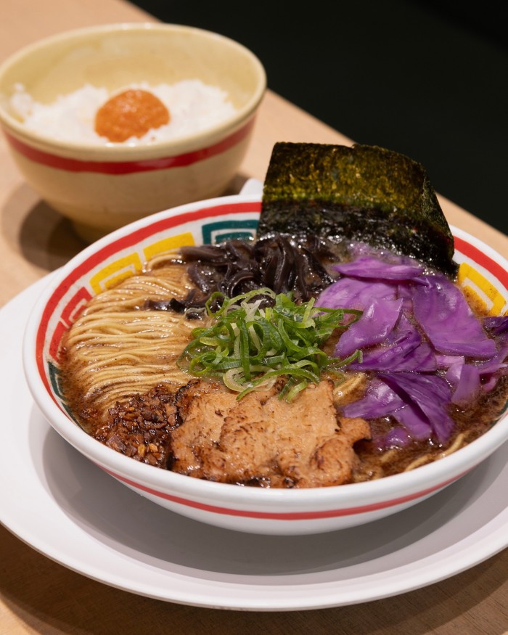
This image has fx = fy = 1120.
### Which of these is closer to the viewer: the nori sheet at (356,200) or the white rice?
the nori sheet

